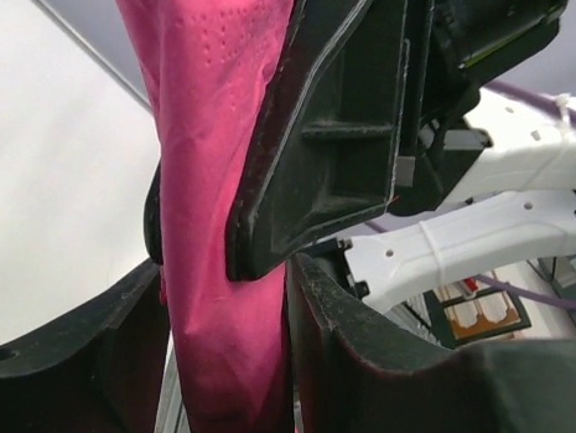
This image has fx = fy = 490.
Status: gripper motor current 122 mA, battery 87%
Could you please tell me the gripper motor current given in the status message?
122 mA
Compute the depth of pixel column 529, row 52 in camera coordinates. Measure in inches.
Somewhere near 9.3 inches.
how far away is the spot at column 221, row 151 from the camera in this shot
Measure in inches.
It's roughly 3.0 inches from the lens.
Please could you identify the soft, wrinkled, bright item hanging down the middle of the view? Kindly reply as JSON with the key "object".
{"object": "cloth"}
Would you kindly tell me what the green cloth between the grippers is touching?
The cloth is pink, not green; it touches black gripper fingers.
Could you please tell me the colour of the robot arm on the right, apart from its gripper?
The robot arm on the right is white.
